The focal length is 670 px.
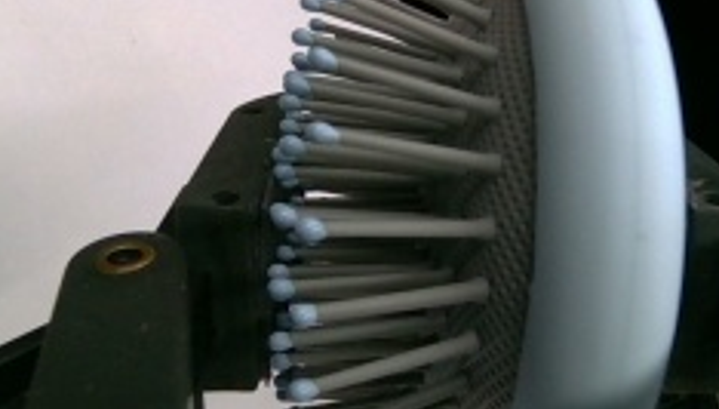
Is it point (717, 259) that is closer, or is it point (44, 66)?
point (717, 259)

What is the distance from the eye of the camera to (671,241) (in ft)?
0.21

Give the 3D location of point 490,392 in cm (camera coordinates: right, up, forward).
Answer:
(1.5, -2.1, 7.6)

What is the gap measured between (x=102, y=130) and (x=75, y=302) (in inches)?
9.84

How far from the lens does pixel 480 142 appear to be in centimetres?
8.3

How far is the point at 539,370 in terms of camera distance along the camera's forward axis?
69 millimetres

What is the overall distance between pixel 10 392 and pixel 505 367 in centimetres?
5.3

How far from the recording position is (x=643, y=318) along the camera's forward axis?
0.07 meters

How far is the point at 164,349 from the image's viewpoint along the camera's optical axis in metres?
0.06

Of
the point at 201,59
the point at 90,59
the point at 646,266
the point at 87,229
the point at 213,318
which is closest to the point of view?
the point at 646,266

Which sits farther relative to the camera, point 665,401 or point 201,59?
point 201,59

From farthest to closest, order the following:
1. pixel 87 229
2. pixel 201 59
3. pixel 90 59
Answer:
pixel 201 59, pixel 90 59, pixel 87 229

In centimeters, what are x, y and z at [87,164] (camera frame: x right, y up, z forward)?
(-11.5, 1.7, 28.9)

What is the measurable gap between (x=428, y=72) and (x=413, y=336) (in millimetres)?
34

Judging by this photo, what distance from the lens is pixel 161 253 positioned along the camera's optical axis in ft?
0.26

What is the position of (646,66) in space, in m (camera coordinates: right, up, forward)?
(0.030, 0.015, 0.068)

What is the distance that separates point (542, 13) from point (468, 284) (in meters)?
0.03

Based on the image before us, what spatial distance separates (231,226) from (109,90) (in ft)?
0.84

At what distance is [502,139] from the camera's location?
0.260 ft

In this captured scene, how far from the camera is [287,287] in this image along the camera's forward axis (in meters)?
0.08

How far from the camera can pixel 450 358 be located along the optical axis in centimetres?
7.9

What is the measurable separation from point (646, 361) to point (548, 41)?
0.115 ft

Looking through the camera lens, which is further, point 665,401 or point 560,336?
point 665,401
